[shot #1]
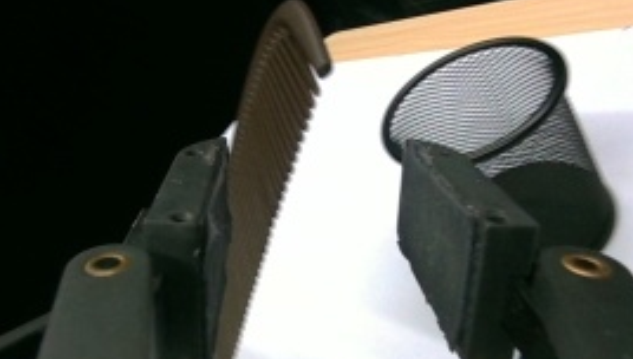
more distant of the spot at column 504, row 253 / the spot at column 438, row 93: the spot at column 438, row 93
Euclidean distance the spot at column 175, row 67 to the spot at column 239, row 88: 0.22 m
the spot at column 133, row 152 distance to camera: 1.34 m
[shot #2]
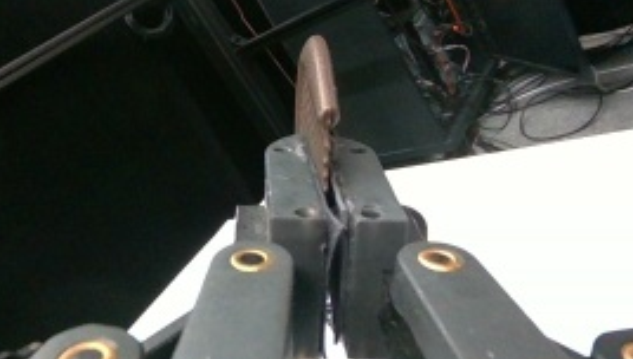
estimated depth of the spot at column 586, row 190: 0.41 m
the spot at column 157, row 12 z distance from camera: 1.49 m
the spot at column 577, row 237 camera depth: 0.37 m
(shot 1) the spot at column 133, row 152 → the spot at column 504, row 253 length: 1.37 m
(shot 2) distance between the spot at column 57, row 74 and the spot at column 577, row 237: 1.30 m
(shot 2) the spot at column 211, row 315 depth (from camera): 0.06 m
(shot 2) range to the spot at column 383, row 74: 1.69 m
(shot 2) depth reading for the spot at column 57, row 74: 1.29 m
